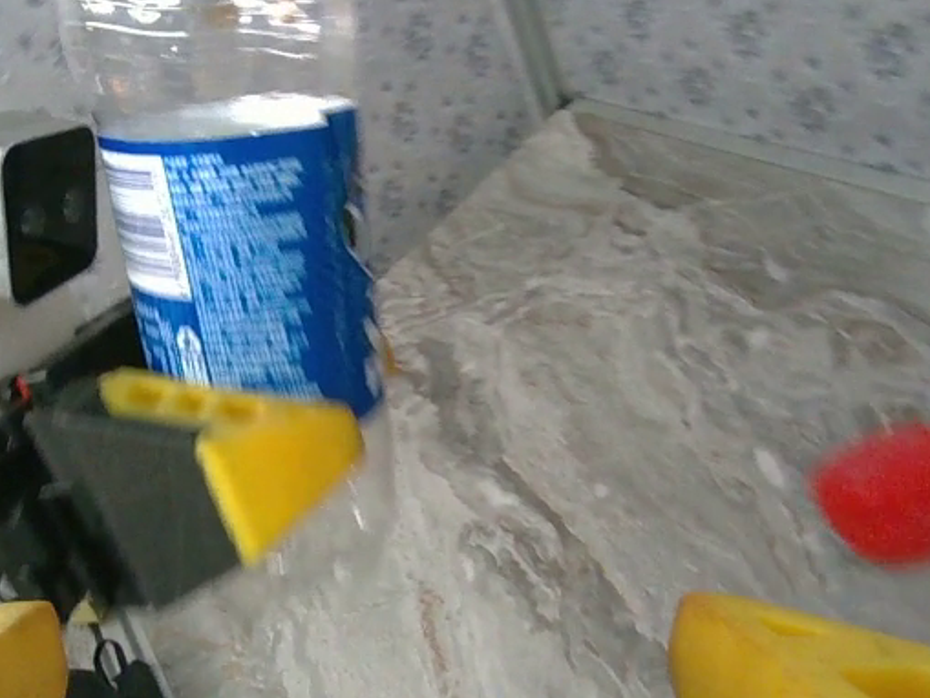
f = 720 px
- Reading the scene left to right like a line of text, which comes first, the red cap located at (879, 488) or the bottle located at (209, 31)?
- The bottle
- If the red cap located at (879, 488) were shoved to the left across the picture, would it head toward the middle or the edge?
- The middle
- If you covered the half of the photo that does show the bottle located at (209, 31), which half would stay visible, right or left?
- Right
